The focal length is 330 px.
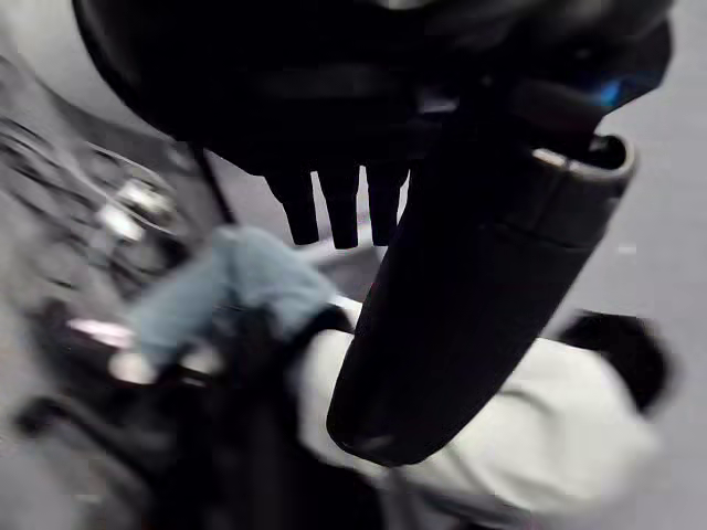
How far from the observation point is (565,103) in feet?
0.141

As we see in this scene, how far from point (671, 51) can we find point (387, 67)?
4.0cm

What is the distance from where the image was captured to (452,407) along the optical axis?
7.3cm

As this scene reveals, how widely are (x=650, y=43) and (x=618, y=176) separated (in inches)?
0.73

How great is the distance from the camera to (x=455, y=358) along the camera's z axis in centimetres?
6.4

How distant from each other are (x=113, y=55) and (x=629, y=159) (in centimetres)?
7.3

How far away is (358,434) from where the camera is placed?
8.5 centimetres

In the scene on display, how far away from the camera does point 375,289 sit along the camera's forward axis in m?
0.071

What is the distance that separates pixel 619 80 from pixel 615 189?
1.6cm

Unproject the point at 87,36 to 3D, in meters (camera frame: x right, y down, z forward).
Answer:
(-0.039, -0.034, 0.045)

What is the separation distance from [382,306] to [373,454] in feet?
0.148

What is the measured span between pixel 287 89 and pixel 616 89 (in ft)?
0.162

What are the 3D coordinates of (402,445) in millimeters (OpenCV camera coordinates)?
(9, 41, 84)

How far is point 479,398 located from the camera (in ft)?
0.235

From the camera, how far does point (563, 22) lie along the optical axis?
40mm

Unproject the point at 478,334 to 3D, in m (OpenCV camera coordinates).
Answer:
(0.020, 0.010, 0.060)

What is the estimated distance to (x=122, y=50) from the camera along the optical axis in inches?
1.81

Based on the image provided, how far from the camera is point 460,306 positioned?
5.7cm
